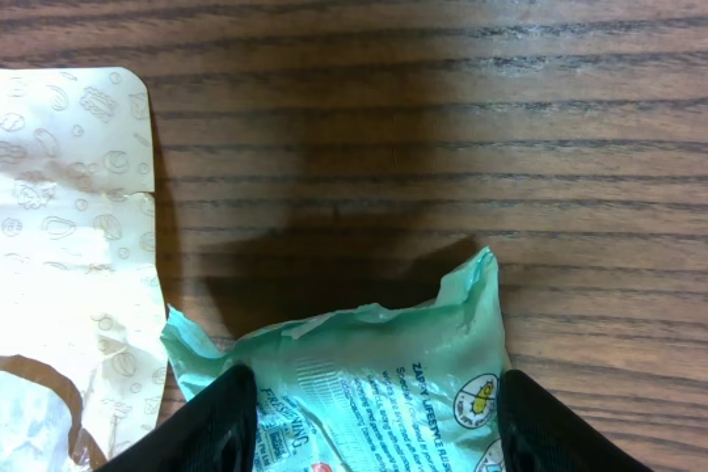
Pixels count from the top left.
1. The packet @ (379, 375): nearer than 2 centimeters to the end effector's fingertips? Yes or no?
yes
